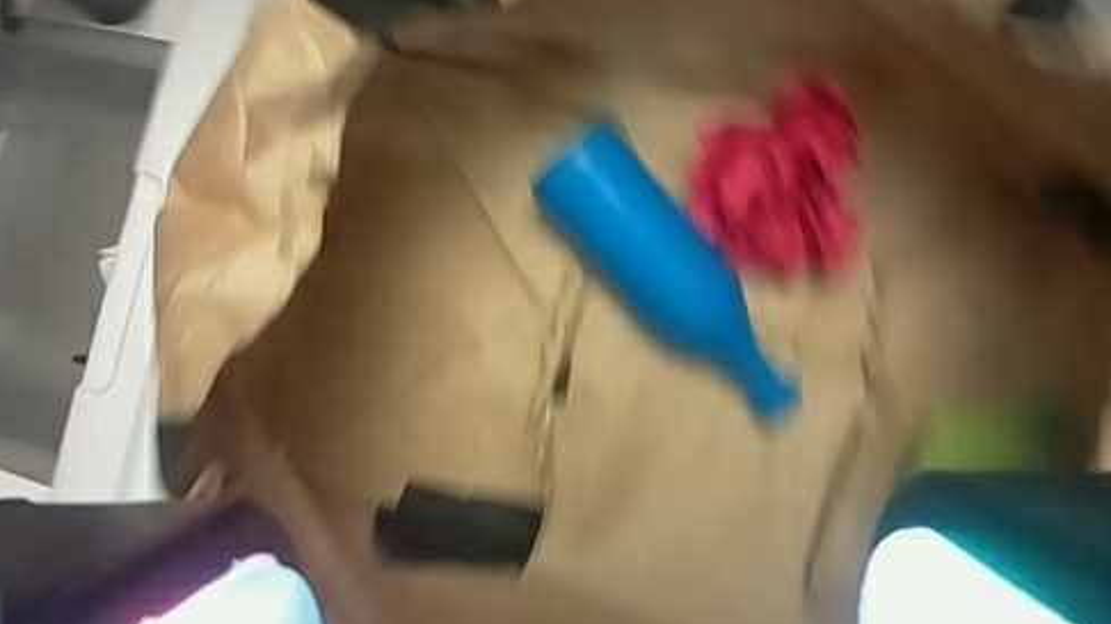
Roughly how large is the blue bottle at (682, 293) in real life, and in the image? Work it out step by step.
Physical size ≈ 11.4 cm
Opposite edges: (564, 153), (785, 415)
Size in pixels = √((785 − 564)² + (415 − 153)²) = 343 px
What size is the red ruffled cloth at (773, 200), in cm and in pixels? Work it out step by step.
Physical size ≈ 5.4 cm
Opposite edges: (773, 108), (773, 273)
Size in pixels = 273 − 108 = 165 px
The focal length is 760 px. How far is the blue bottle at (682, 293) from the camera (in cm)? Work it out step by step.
Depth = focal length × physical size / size in pixels = 760 × 11.4 / 343 = 25.3 cm
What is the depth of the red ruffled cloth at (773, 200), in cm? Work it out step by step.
Depth = focal length × physical size / size in pixels = 760 × 5.4 / 165 = 24.9 cm
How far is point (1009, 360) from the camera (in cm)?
25.0
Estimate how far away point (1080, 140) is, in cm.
20.5
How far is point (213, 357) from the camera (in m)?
0.15
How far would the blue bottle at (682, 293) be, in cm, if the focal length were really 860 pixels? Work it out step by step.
Depth = focal length × physical size / size in pixels = 860 × 11.4 / 343 = 28.6 cm
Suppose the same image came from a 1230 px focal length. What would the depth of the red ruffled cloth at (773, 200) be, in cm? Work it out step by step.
Depth = focal length × physical size / size in pixels = 1230 × 5.4 / 165 = 40.3 cm
